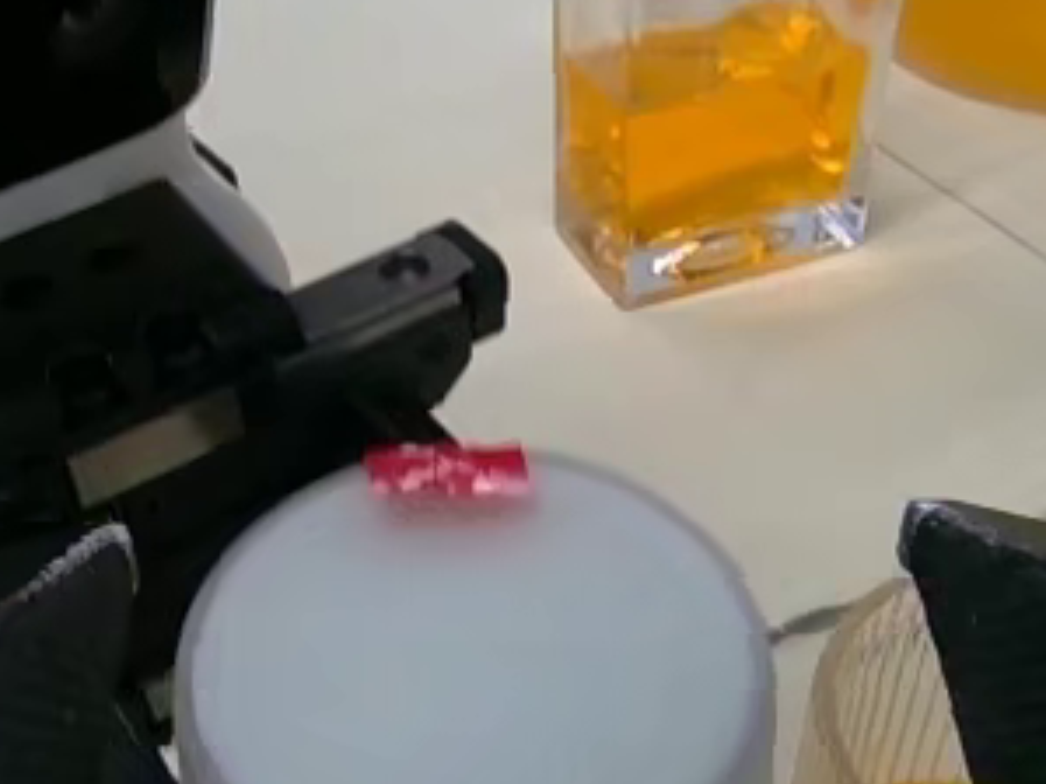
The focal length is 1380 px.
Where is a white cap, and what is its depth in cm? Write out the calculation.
Position in the image: (477, 726)
Edge pixels: (183, 777), (771, 777)
Size in the image = 771 − 183 = 588 px
Actual size ≈ 3.6 cm
Distance = focal length × actual size / size in the image = 1380 × 3.6 / 588 = 8.4 cm
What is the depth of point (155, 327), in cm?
13.7
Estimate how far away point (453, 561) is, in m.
0.094
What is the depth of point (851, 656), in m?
0.219
